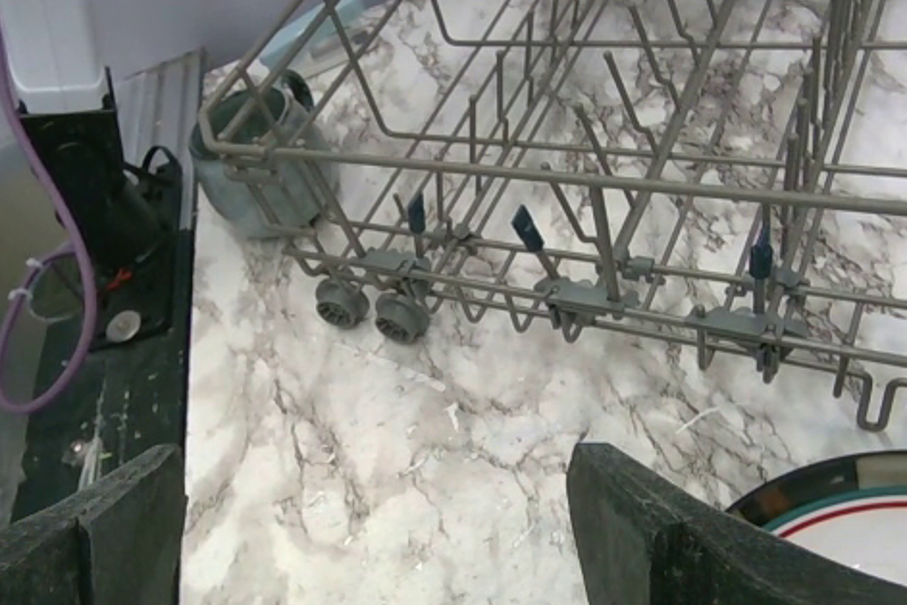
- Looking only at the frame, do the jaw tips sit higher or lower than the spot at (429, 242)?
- In the frame, the jaw tips appear lower than the spot at (429, 242).
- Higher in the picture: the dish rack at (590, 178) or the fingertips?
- The dish rack at (590, 178) is higher in the picture.
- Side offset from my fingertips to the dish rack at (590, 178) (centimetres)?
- Roughly 7.5 centimetres right.
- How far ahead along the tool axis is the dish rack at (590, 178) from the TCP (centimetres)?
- Still 14.9 centimetres.
